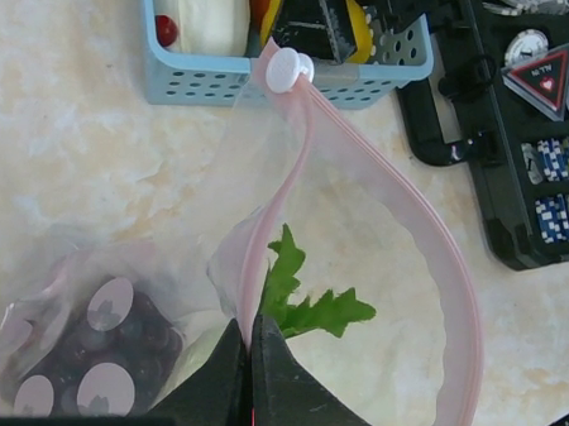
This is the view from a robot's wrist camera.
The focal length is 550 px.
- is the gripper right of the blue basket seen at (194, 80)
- Yes
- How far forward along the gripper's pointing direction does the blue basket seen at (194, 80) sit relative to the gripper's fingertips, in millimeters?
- Approx. 254mm.
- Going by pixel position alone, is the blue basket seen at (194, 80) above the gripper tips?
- Yes.
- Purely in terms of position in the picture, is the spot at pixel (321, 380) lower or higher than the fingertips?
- Lower.
